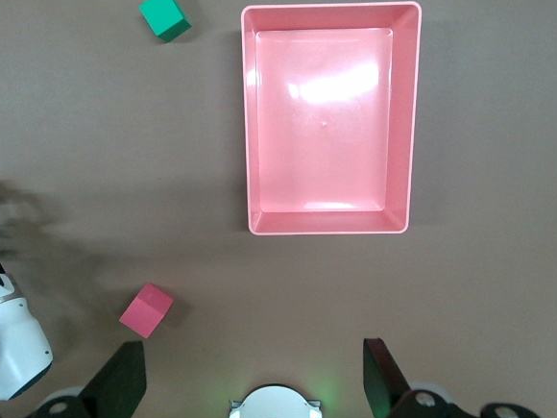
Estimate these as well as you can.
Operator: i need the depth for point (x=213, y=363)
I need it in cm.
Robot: 74.5
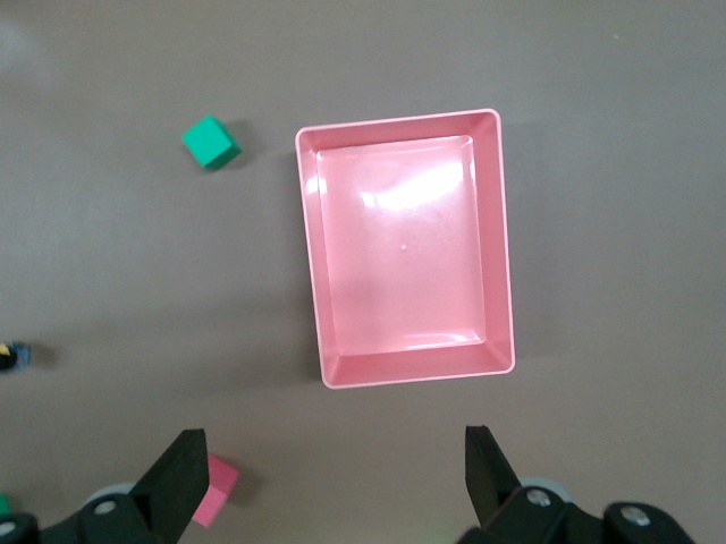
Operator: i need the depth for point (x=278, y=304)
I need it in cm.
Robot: 64.3
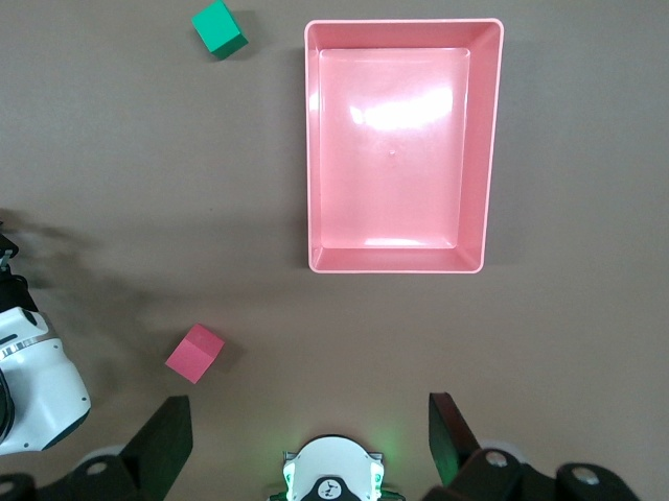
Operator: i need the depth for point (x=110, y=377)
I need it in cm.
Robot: 73.6
